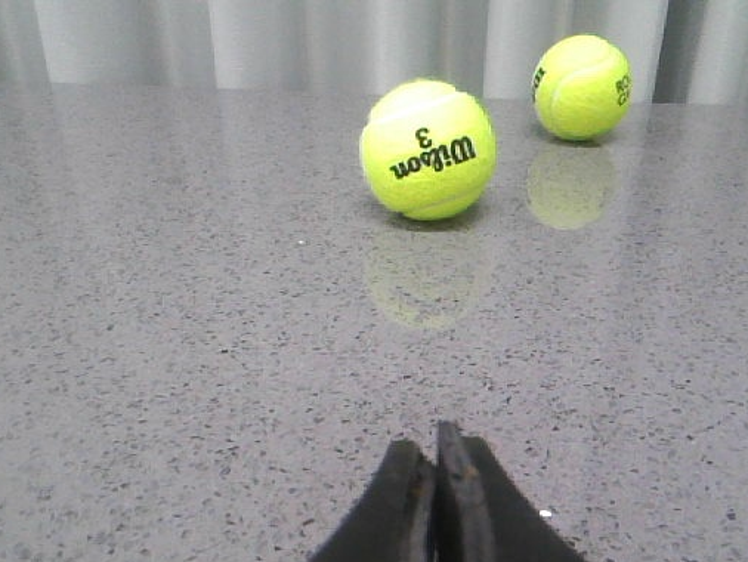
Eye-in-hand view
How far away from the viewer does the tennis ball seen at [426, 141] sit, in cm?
About 34 cm
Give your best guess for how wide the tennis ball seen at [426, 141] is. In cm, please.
About 7 cm
